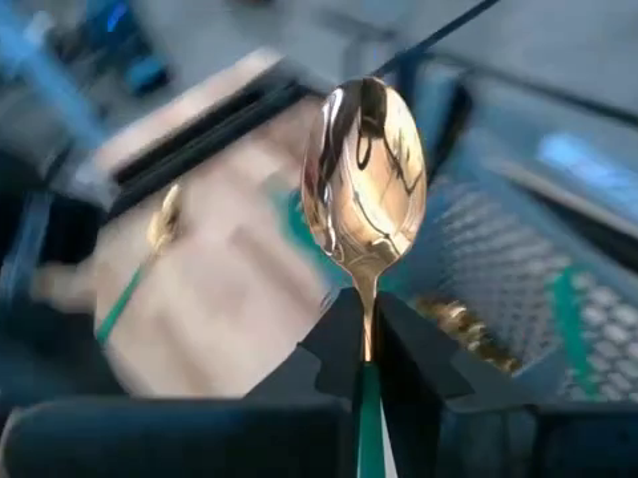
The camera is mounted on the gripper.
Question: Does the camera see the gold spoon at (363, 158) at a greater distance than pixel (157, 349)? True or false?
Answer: false

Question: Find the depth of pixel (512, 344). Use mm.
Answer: The camera is 292 mm from pixel (512, 344).

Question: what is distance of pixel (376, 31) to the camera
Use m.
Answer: Its depth is about 2.230 m.

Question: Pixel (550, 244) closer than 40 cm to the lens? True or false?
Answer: true

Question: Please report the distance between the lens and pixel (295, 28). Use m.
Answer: About 2.489 m.

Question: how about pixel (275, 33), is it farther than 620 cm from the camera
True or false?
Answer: false

